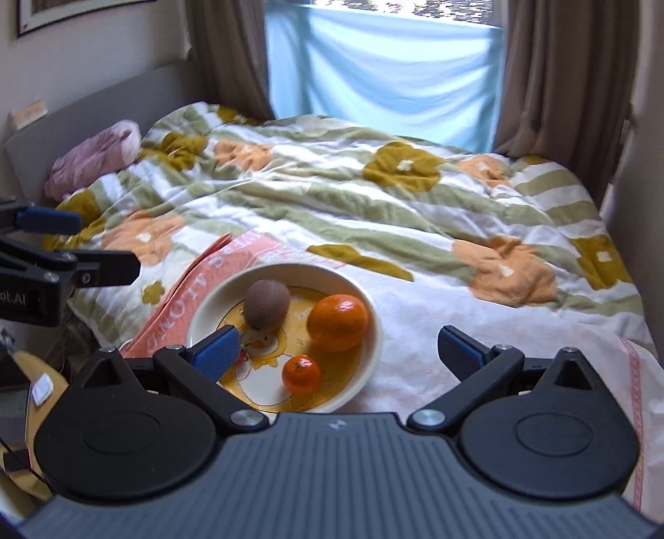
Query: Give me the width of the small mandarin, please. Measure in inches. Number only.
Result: 1.5
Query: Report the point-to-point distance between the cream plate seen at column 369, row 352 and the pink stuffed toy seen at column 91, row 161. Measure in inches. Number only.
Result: 42.5
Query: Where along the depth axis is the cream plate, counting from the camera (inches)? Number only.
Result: 11.3
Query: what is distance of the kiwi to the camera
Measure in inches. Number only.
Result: 12.3
